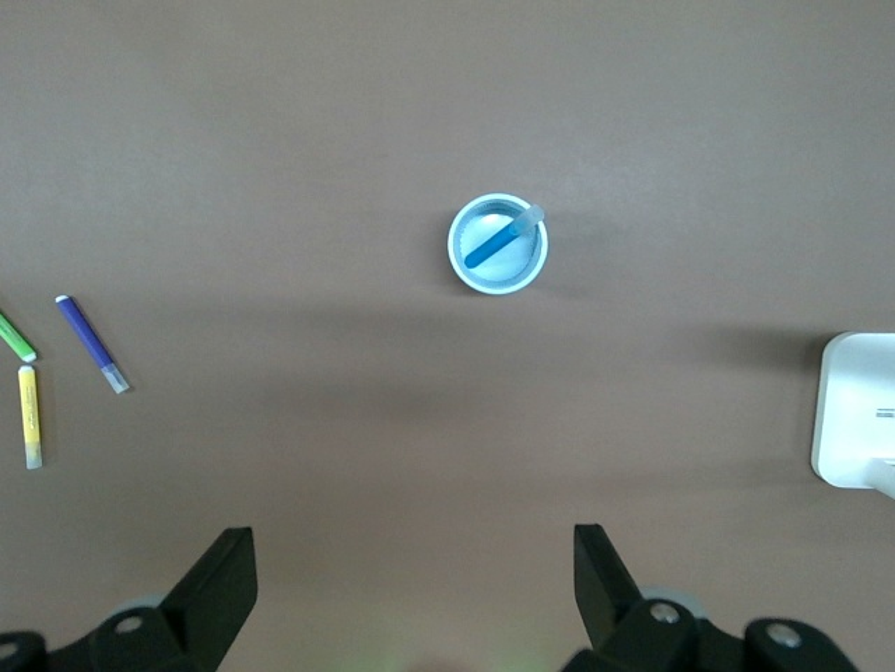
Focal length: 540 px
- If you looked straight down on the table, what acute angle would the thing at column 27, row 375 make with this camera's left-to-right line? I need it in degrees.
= 84
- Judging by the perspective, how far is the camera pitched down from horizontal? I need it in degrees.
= 77
